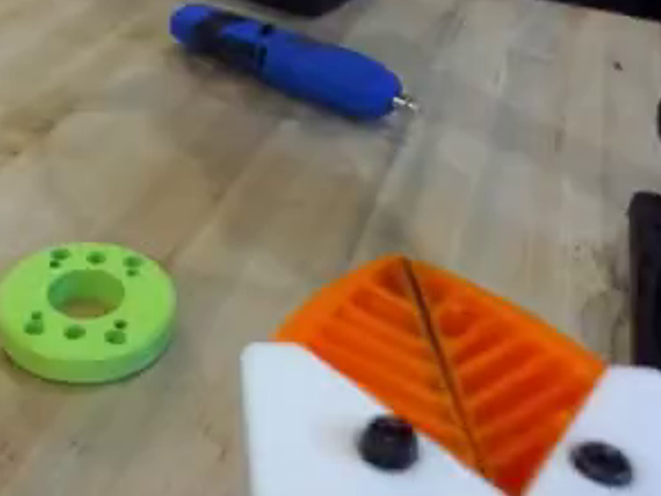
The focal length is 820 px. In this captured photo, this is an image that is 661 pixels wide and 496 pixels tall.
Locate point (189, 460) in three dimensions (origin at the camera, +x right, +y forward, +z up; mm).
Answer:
(-61, 348, -91)

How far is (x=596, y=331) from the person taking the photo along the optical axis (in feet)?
1.554

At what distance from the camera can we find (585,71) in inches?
30.75

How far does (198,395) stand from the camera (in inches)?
14.98

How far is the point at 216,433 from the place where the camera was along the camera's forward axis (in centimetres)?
36.4

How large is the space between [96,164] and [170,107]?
0.329 feet

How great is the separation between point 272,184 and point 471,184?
0.139m

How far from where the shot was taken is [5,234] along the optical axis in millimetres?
449

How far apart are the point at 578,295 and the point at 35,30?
480mm

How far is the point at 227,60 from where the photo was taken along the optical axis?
65.8 centimetres

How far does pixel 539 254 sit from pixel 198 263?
210mm

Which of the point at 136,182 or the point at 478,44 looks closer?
the point at 136,182

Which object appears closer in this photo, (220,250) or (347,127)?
(220,250)

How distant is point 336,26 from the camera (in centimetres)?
78.4

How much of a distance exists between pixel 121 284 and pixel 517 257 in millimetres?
246

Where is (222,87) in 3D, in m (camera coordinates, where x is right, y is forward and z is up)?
(-0.085, 0.646, 0.127)

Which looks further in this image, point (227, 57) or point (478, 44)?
point (478, 44)

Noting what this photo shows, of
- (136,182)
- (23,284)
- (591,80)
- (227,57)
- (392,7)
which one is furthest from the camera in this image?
(392,7)

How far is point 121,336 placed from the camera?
1.236 feet

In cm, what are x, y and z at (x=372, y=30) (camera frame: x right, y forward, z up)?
(3.7, 78.6, 20.4)

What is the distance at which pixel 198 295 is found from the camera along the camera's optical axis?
43.8 cm

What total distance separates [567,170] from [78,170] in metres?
0.346

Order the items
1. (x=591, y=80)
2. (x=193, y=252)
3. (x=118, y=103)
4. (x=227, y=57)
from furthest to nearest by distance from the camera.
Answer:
(x=591, y=80) → (x=227, y=57) → (x=118, y=103) → (x=193, y=252)
